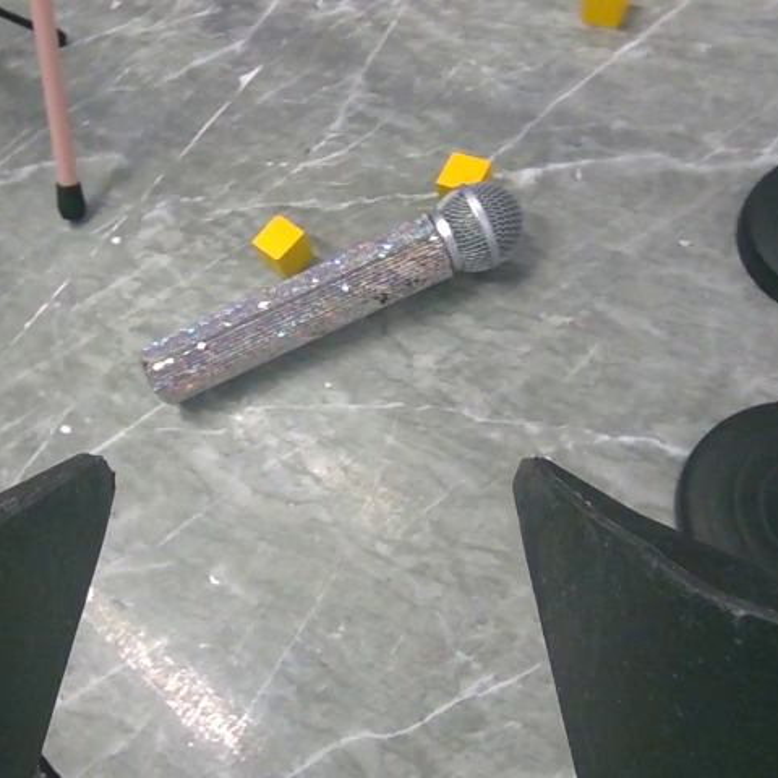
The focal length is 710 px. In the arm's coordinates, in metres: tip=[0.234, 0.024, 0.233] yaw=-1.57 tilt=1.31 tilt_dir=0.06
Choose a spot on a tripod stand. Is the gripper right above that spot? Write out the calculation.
Tripod stand: pixel (47, 39)
Spot straight below the gripper: (431, 608)
Error right in the picture ≈ -0.213 m
Error up in the picture ≈ 0.340 m
Picture right, in the arm's axes = (cos(yaw), sin(yaw)) = (cos(-1.57), sin(-1.57)) = (0.001, -1.000)
Picture up, in the arm's axes = (-sin(yaw), cos(yaw)) = (1.000, 0.001)
Move = error right × picture right + error up × picture up = -0.213 × (0.001, -1.000) + 0.340 × (1.000, 0.001) = (0.340, 0.213) m
Goal = tip + move = (0.234, 0.024) + (0.340, 0.213) = (0.574, 0.237) m
Length of the move = √(0.340² + 0.213²) = 0.401 m
Lined up (within 0.02 m)? 0.401 ≥ 0.02, so no
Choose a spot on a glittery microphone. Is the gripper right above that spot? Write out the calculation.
Glittery microphone: pixel (457, 239)
Spot straight below the gripper: (431, 608)
Error right in the picture ≈ 0.030 m
Error up in the picture ≈ 0.187 m
Picture right, in the arm's axes = (cos(yaw), sin(yaw)) = (cos(-1.57), sin(-1.57)) = (0.001, -1.000)
Picture up, in the arm's axes = (-sin(yaw), cos(yaw)) = (1.000, 0.001)
Move = error right × picture right + error up × picture up = 0.030 × (0.001, -1.000) + 0.187 × (1.000, 0.001) = (0.187, -0.030) m
Goal = tip + move = (0.234, 0.024) + (0.187, -0.030) = (0.421, -0.006) m
Length of the move = √(0.187² + (-0.030)²) = 0.189 m
Lined up (within 0.02 m)? 0.189 ≥ 0.02, so no
